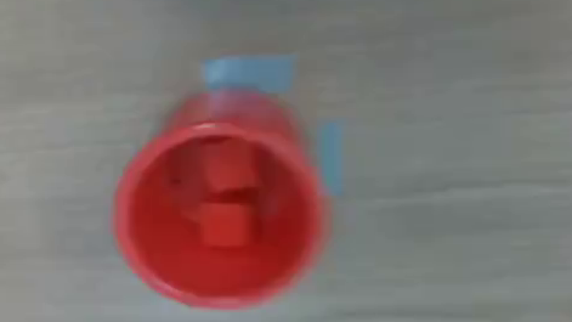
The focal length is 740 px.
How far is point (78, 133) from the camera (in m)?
0.397
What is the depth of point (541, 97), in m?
0.379
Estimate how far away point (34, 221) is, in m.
0.422
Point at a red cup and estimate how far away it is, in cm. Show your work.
Position in the image: (219, 222)
Opposite edges: (152, 287), (297, 128)
Size in the image = √((297 − 152)² + (287 − 128)²) = 215 px
True size ≈ 10.9 cm
Distance from the camera = focal length × true size / size in the image = 740 × 10.9 / 215 = 37.5 cm
